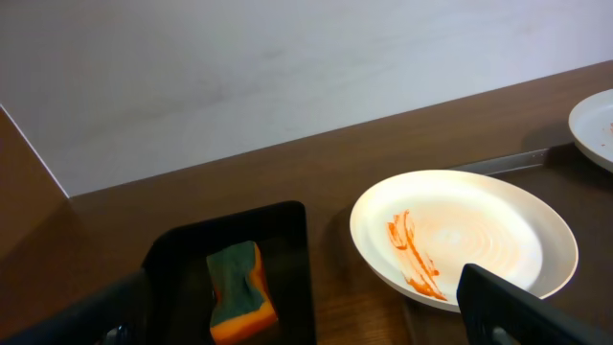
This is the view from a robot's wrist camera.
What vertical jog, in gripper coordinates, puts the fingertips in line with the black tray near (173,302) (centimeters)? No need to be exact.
20 cm down

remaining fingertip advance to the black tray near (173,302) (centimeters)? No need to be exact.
roughly 17 cm

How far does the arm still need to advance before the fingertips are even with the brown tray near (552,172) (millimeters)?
roughly 252 mm

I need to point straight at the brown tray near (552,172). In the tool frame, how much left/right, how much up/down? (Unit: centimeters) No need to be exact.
29 cm right, then 8 cm down

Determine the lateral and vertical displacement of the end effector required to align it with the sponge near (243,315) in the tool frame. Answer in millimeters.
54 mm left, then 156 mm down

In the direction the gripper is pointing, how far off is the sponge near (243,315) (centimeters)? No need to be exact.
roughly 12 cm

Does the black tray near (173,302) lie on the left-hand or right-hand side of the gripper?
left

